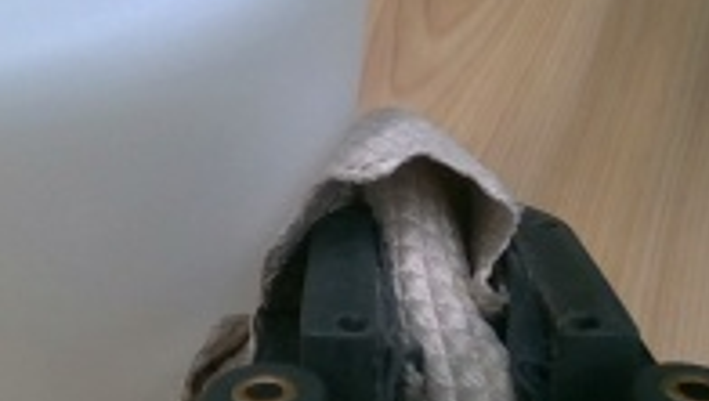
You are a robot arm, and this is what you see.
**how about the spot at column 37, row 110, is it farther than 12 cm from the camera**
no

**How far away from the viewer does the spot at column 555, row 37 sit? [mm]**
248 mm

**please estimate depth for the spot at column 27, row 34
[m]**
0.062 m

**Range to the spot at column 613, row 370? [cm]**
7.2 cm

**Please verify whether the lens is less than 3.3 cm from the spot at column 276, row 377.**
no

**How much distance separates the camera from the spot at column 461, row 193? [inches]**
4.1 in

